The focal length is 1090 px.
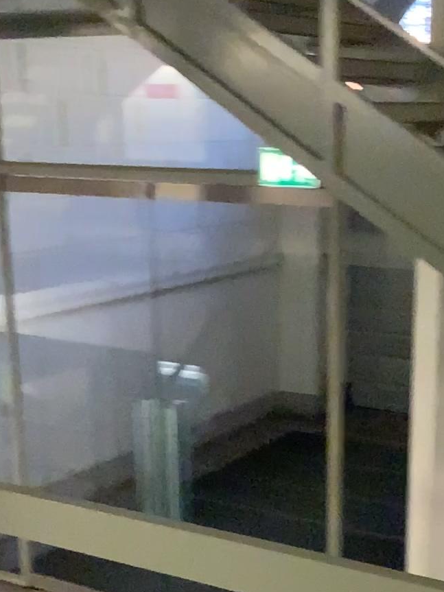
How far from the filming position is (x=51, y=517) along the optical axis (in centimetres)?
182

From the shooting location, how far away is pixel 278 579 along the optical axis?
1.52m

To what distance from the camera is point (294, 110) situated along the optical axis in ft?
12.6

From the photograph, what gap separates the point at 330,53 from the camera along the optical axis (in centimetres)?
370

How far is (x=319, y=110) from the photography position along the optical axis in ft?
12.3

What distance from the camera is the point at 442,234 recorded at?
3.57 m
